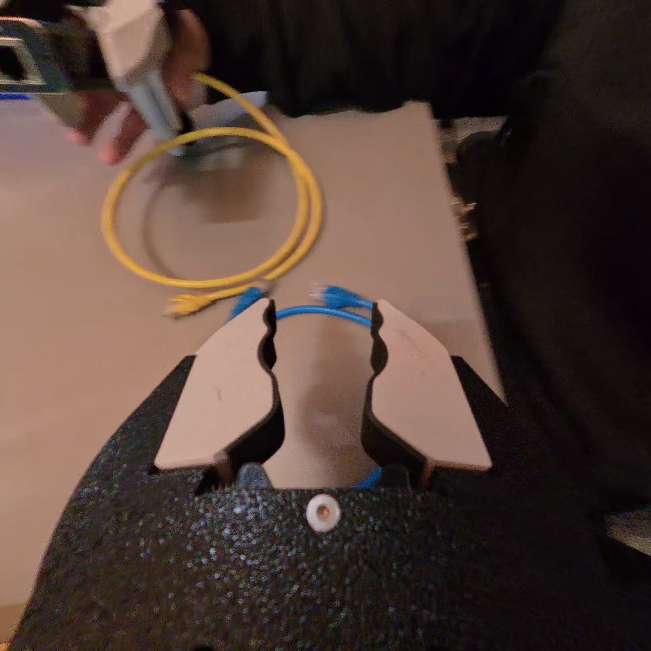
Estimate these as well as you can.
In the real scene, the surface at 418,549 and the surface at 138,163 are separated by 330 mm, point to point.
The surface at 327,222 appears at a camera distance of 245 mm.
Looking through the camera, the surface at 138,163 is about 248 mm away.
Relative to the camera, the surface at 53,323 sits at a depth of 235 mm.
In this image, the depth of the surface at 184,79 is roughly 203 mm.
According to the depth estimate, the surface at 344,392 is 207 mm from the camera.
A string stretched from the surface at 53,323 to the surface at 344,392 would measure 256 mm.
